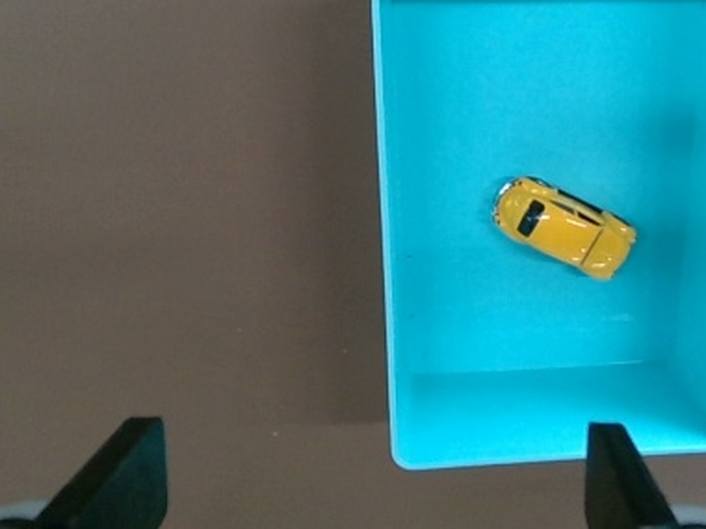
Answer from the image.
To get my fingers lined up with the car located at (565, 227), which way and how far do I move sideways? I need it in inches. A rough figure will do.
4 inches right
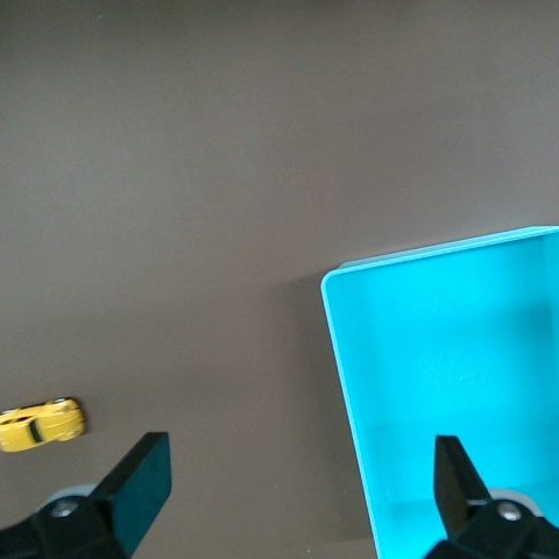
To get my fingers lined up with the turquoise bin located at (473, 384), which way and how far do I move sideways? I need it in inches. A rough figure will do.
7 inches right
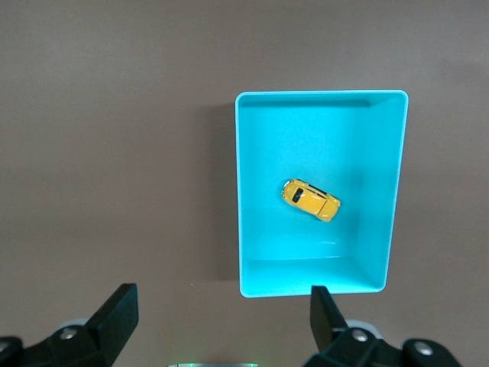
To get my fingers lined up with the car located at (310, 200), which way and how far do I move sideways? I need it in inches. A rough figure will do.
5 inches right
